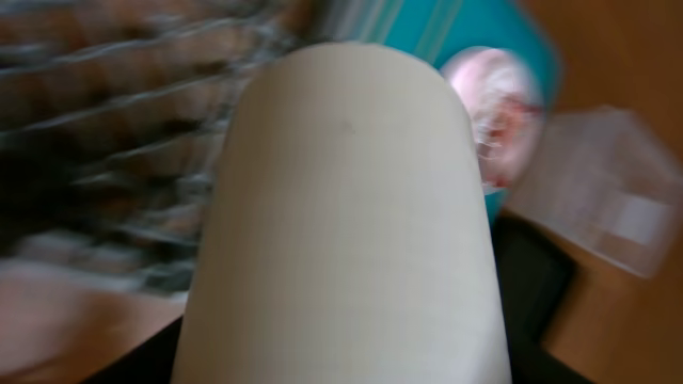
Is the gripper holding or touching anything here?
A big off-white rounded object sits right in front of the camera between dark edges that may be the gripper, so it may be held, but no clear grip is visible.
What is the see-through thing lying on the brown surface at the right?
It looks like a clear plastic container or piece of packaging, though it's too blurry to be sure.
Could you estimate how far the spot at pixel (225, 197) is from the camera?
7.9cm
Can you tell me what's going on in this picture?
A large, smooth off-white rounded object fills the middle of a blurry view, with a metal rack-like thing on the left and a teal item, a pinkish-white round thing and a clear plastic item on a brown surface to the right.
